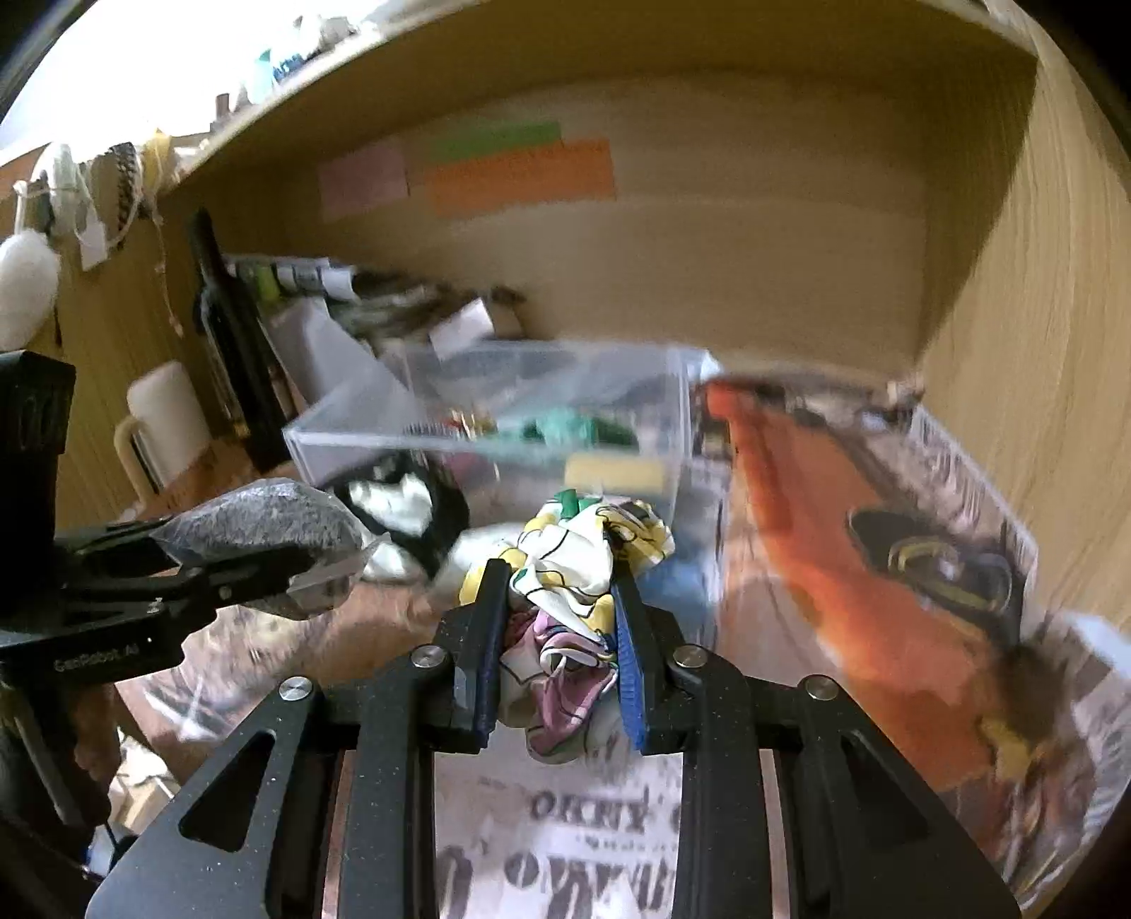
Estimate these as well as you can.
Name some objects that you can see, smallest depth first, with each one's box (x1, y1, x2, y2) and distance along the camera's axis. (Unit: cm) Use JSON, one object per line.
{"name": "yellow sponge", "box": [564, 452, 668, 496], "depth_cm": 21.4}
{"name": "green cloth", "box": [499, 409, 638, 448], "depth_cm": 27.2}
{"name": "dark glass bottle", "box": [189, 210, 295, 473], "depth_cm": 34.8}
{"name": "orange sticky note", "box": [425, 140, 616, 218], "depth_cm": 35.1}
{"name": "green sticky note", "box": [430, 122, 561, 165], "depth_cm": 35.7}
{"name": "clear plastic box", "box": [286, 341, 710, 526], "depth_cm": 37.6}
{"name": "pink sticky note", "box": [318, 139, 409, 222], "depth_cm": 40.5}

